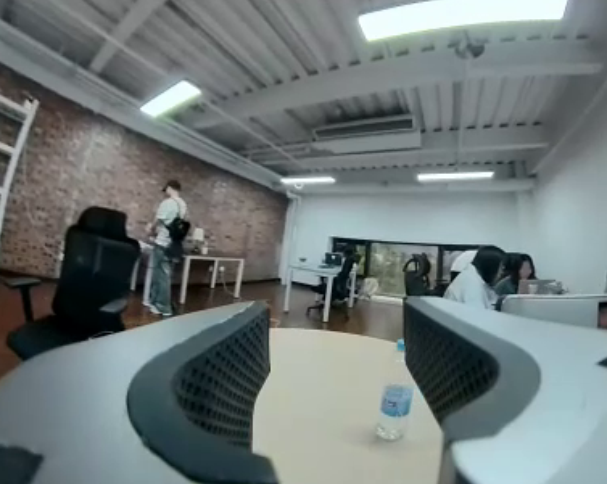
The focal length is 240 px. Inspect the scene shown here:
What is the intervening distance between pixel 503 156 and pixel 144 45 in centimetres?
594.2

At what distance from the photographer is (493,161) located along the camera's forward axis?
378.2 cm

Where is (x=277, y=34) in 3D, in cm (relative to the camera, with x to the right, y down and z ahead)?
(-30.3, -188.2, 173.0)

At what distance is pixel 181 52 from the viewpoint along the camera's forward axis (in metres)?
2.068

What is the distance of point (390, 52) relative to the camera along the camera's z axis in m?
1.732

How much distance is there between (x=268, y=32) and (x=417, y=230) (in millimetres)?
4676

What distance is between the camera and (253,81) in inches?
100.42

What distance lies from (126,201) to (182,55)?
7.536 feet

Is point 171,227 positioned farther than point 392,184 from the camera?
No

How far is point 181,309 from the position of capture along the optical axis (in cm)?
327.2

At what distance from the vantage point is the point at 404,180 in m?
4.857

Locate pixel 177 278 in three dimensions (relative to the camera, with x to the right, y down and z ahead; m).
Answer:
(-2.241, 0.729, 4.328)

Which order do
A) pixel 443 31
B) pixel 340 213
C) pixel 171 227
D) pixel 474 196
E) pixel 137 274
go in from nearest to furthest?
pixel 443 31, pixel 171 227, pixel 137 274, pixel 474 196, pixel 340 213

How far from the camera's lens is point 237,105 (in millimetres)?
2920

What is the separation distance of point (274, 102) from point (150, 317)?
2.974 m

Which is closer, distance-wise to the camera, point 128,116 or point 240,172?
point 128,116

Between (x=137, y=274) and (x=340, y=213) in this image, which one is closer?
(x=137, y=274)

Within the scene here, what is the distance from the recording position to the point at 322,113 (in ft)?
10.242

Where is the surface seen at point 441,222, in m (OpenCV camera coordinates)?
(2.937, -0.305, 4.714)

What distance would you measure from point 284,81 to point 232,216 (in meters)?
3.317

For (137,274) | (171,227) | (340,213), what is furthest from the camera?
(340,213)

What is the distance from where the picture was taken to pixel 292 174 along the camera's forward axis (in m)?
5.996

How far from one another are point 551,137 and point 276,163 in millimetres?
4955
